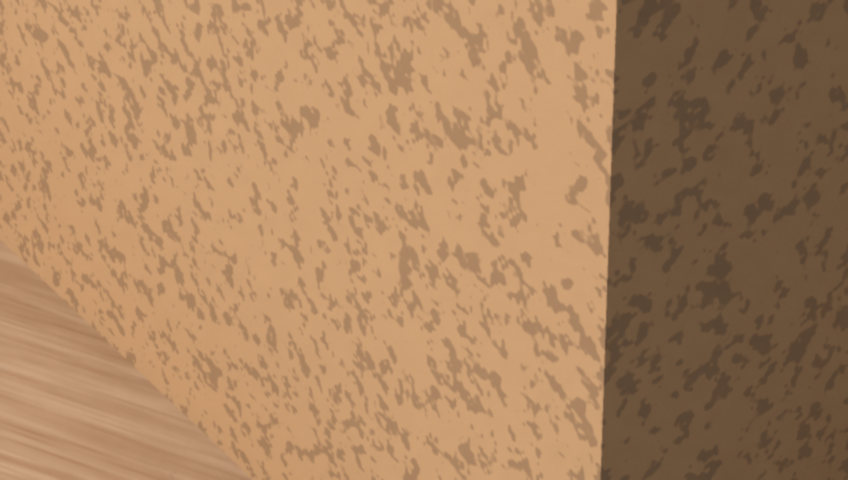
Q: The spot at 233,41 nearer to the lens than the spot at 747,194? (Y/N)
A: N
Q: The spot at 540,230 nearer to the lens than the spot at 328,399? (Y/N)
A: Y
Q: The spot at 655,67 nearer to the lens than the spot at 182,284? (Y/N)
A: Y
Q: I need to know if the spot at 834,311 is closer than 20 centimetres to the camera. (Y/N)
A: N
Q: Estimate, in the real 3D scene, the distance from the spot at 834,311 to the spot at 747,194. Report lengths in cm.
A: About 3.9 centimetres
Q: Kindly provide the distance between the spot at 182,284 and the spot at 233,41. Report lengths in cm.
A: About 7.4 centimetres
